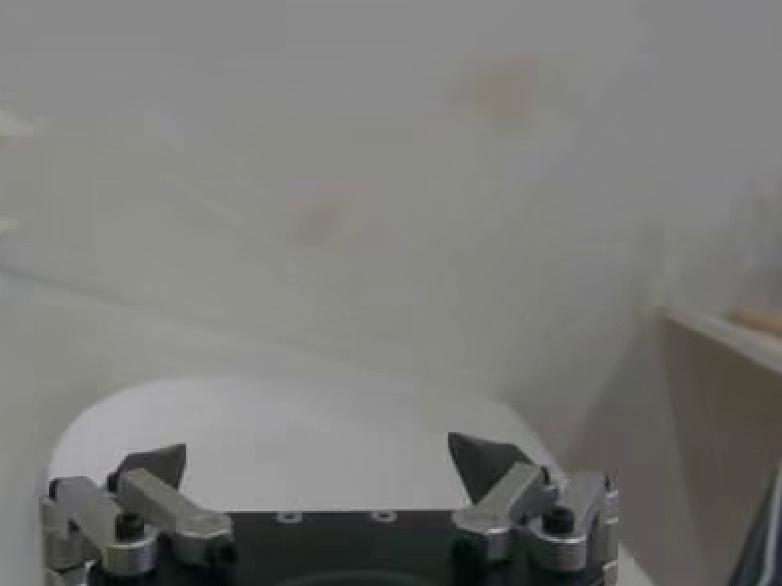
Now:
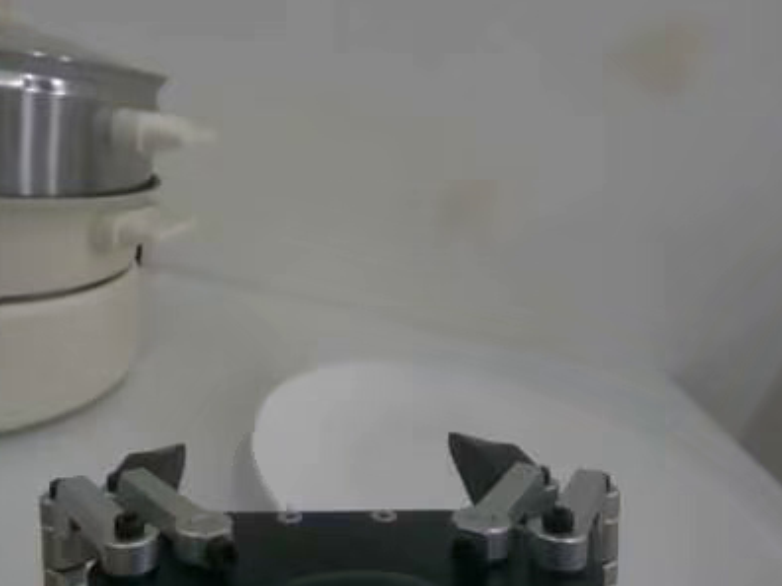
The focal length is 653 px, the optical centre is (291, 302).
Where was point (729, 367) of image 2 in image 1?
[556, 396]
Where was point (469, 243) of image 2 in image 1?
[323, 265]
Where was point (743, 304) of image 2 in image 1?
[569, 337]
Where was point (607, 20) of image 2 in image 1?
[459, 61]
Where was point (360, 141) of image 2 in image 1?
[219, 154]
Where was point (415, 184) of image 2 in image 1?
[273, 202]
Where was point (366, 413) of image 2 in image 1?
[194, 434]
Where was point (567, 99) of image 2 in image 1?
[421, 132]
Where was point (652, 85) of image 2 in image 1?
[497, 127]
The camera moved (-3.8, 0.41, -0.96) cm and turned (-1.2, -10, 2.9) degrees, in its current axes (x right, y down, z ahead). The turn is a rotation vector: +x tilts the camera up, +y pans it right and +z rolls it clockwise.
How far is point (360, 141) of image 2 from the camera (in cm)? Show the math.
Same point in image 1: (219, 154)
Lens distortion: small
Corrected for the turn = (219, 154) rotated by (1.2, 10, -2.9) degrees = (325, 141)
Disparity in x = 325 − 360 = -35 px
Pixels from centre = 325 − 291 = 34 px
Depth = (focal length × move right − pixels from centre × move ahead) ÷ disparity = (653 × (-3.8) − 34 × (-0.96)) ÷ (-35) = (-2481.4 − (-32.64)) ÷ (-35) = -2448.76 ÷ (-35) = 70.0 cm
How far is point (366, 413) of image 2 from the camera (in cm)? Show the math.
Same point in image 1: (194, 434)
Lens distortion: small
Corrected for the turn = (194, 434) rotated by (1.2, 10, -2.9) degrees = (315, 420)
Disparity in x = 315 − 366 = -51 px
Pixels from centre = 315 − 291 = 24 px
Depth = (focal length × move right − pixels from centre × move ahead) ÷ disparity = (653 × (-3.8) − 24 × (-0.96)) ÷ (-51) = (-2481.4 − (-23.04)) ÷ (-51) = -2458.36 ÷ (-51) = 48.2 cm
